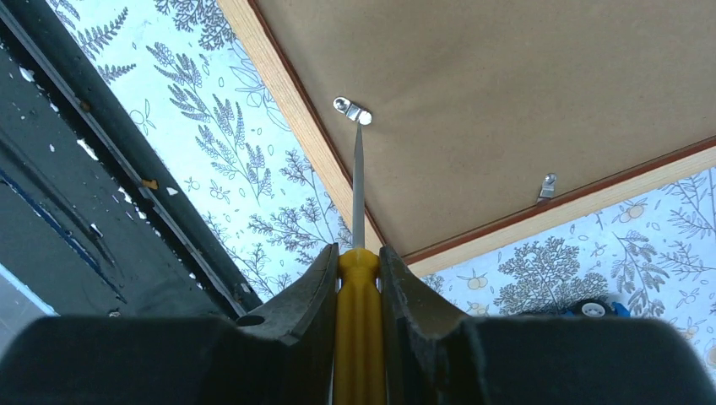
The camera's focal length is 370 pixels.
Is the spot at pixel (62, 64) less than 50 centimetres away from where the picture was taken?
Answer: yes
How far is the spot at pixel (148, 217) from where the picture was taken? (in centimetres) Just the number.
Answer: 25.1
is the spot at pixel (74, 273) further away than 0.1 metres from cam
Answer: yes
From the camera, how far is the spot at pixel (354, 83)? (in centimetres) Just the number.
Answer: 20.1
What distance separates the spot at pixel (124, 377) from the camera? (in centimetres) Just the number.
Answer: 3.0
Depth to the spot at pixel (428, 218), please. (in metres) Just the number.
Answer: 0.241
